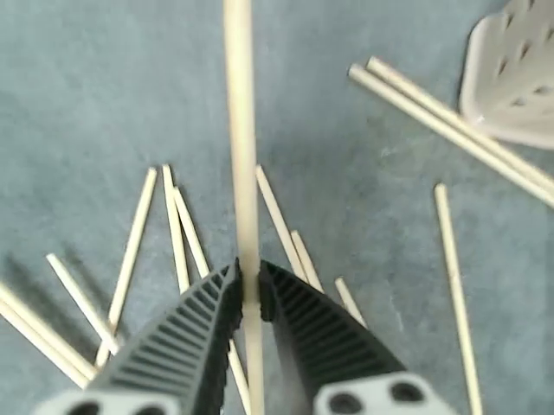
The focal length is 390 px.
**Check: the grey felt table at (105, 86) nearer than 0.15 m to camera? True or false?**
false

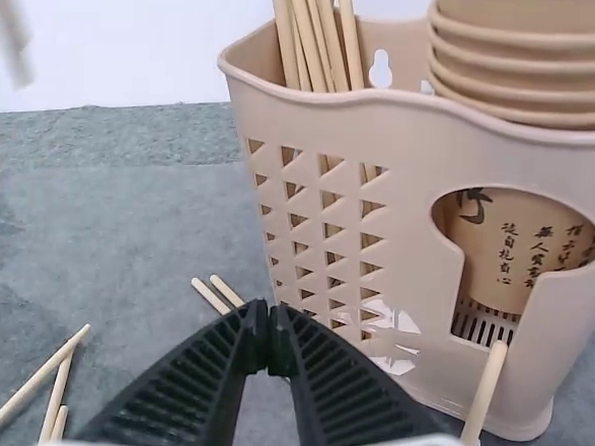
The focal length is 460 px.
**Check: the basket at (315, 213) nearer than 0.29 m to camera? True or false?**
true

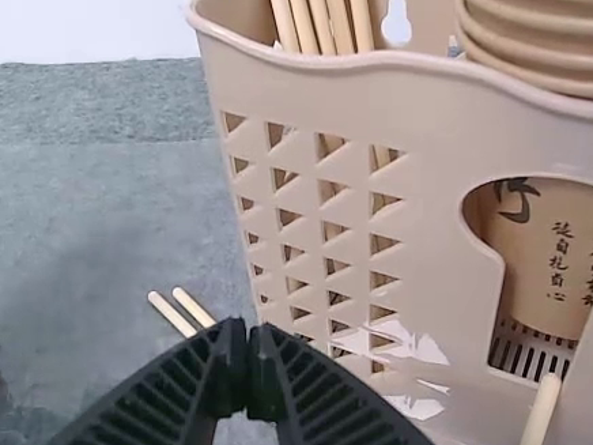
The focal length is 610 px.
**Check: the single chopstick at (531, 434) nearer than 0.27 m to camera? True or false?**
true

